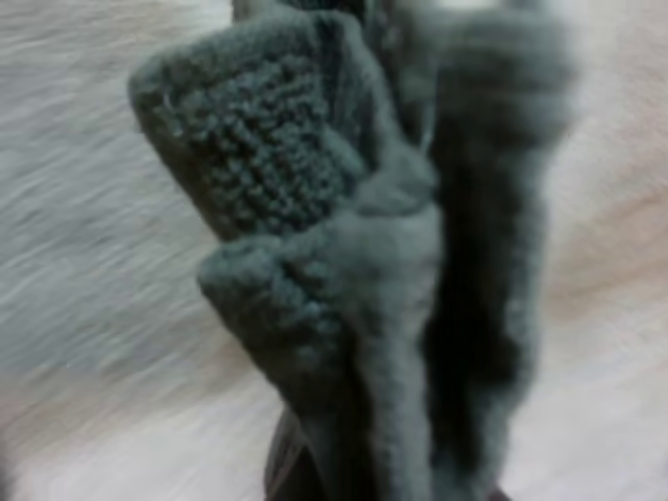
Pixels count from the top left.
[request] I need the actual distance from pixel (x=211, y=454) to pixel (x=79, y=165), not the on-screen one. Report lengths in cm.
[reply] Around 12.3 cm
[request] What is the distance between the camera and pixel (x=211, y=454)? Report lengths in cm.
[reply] Around 25.5 cm
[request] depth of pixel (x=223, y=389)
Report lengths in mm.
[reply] Around 252 mm
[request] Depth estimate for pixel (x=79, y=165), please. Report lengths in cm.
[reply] Around 20.3 cm
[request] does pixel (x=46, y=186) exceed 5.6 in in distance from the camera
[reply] Yes
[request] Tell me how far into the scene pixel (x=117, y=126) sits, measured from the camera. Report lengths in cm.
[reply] Around 20.7 cm
